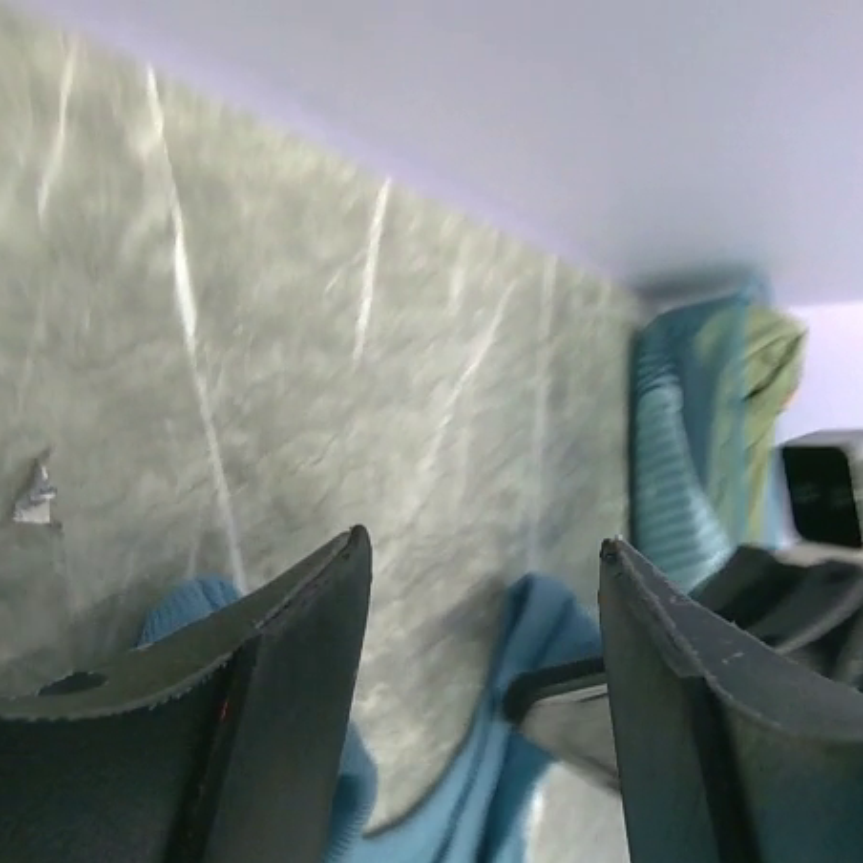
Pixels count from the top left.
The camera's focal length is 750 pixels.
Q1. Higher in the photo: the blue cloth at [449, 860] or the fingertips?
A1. The fingertips

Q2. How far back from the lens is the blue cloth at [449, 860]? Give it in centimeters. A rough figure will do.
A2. 28 cm

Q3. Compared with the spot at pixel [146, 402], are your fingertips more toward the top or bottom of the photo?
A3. Bottom

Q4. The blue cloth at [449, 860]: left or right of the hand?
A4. Left

